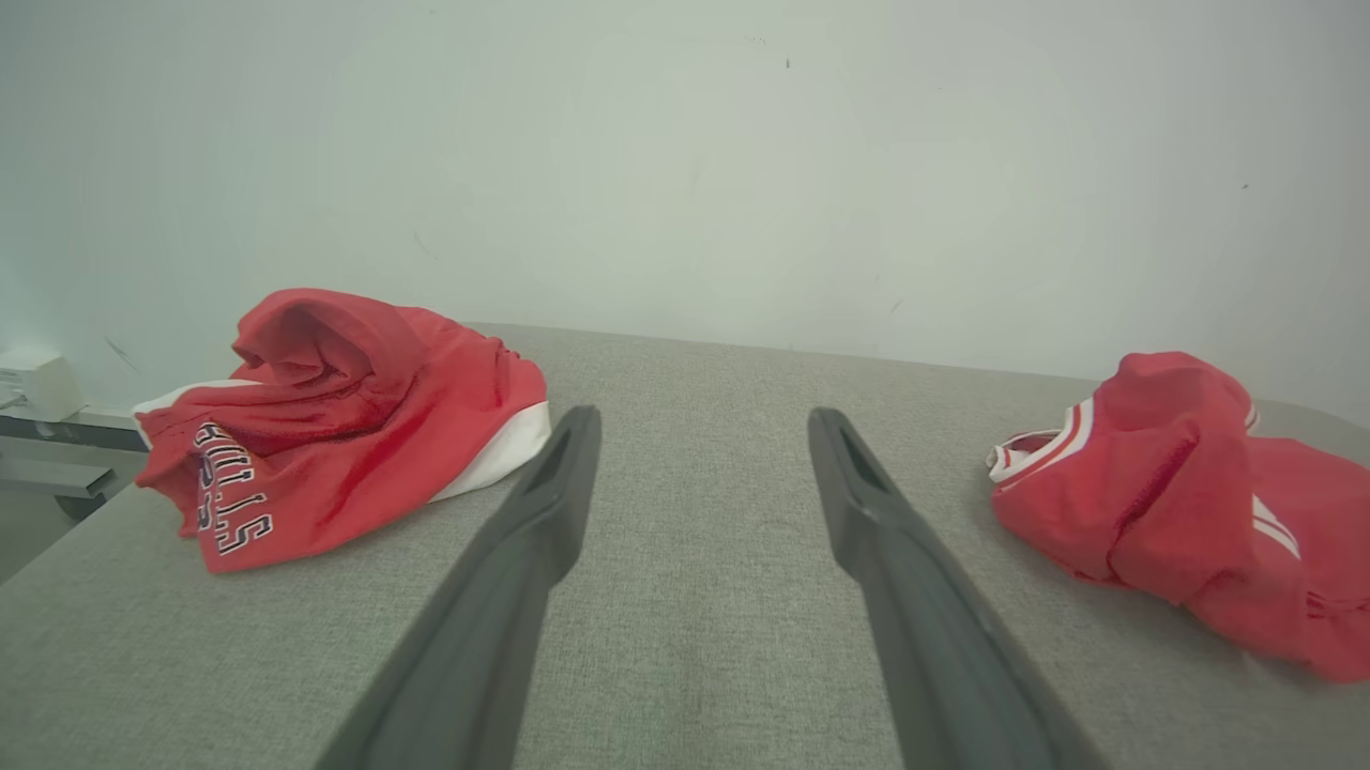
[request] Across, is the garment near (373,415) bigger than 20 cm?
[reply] no
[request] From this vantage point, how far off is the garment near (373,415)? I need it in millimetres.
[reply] 260 mm
